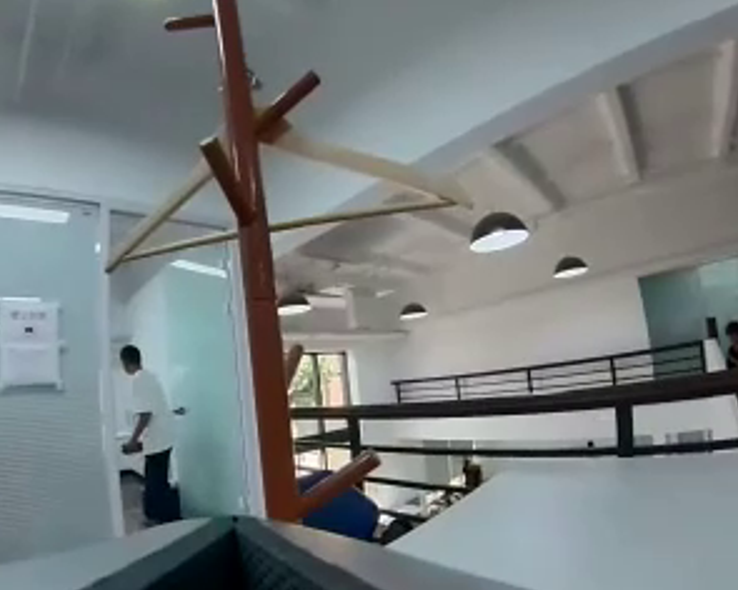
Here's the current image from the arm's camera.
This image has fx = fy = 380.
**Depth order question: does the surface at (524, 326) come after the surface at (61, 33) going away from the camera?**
Yep.

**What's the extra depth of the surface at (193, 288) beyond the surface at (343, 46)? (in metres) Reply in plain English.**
by 0.43 m

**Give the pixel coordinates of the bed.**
I can't answer that: there isn't a bed in the photo.

